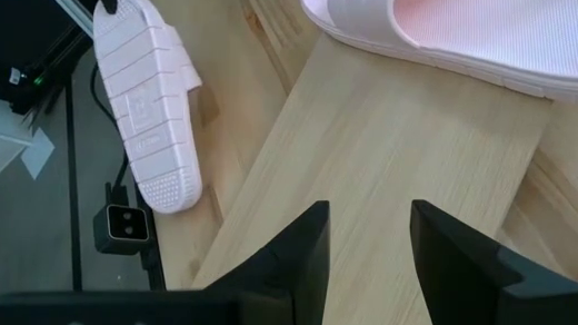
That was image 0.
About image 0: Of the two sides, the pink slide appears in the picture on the left.
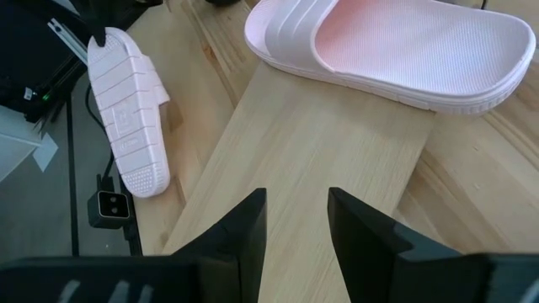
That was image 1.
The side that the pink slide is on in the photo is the left.
